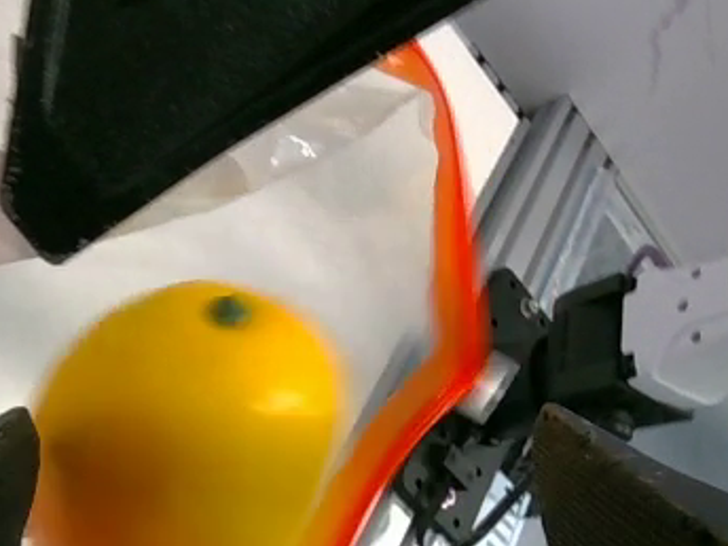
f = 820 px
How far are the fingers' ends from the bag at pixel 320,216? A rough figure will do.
38cm.
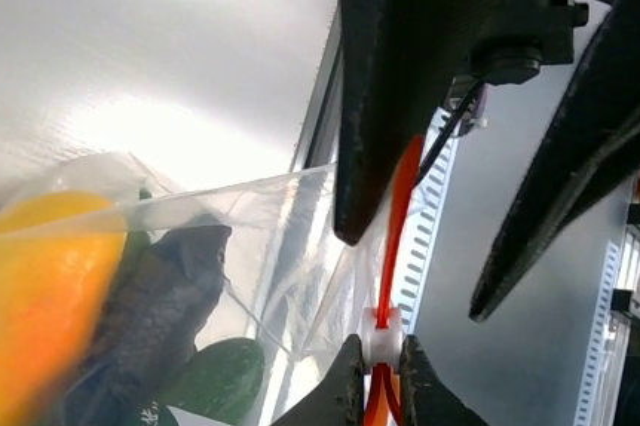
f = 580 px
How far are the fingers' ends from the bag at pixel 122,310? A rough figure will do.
22cm.
